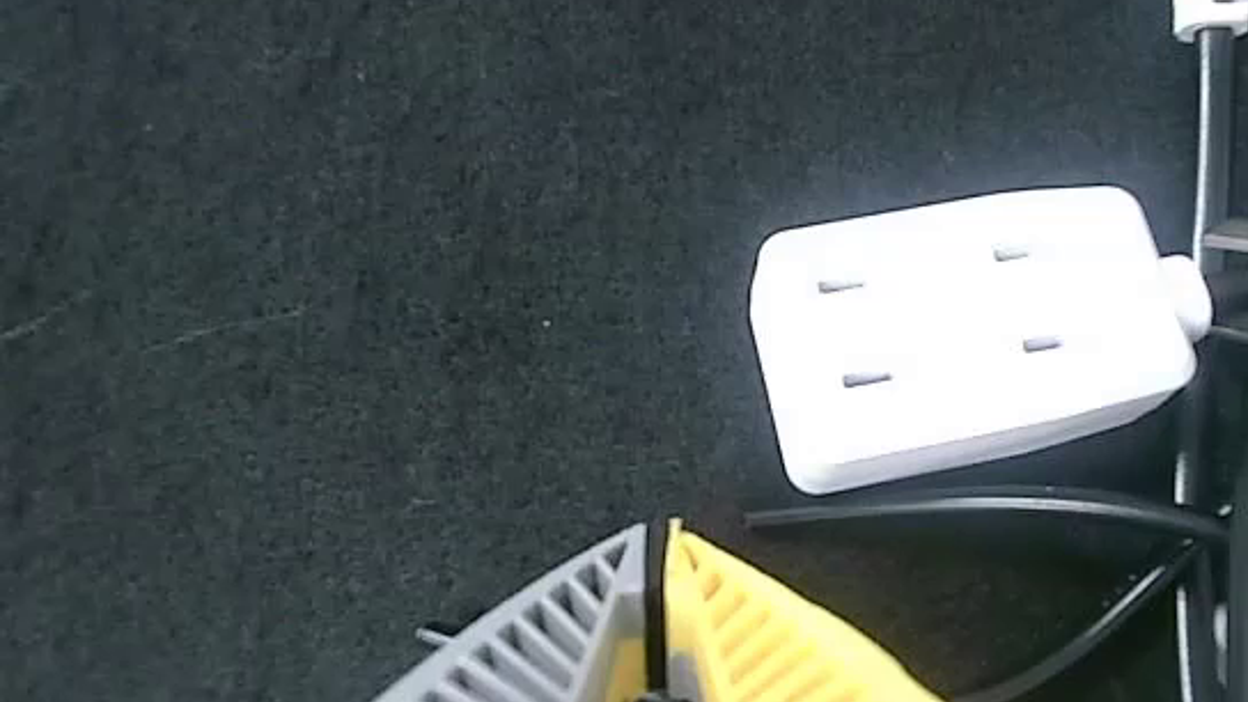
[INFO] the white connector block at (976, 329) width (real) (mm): 32
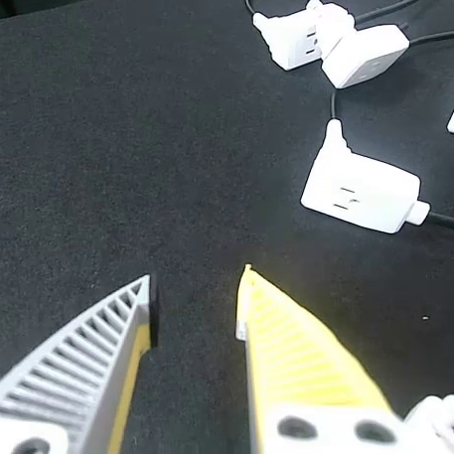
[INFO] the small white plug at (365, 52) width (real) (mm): 32
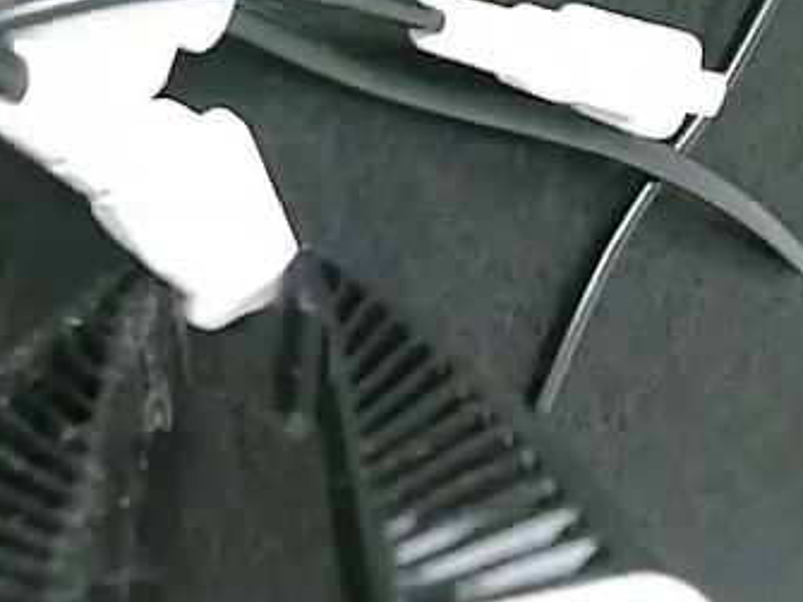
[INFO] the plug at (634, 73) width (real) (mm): 13
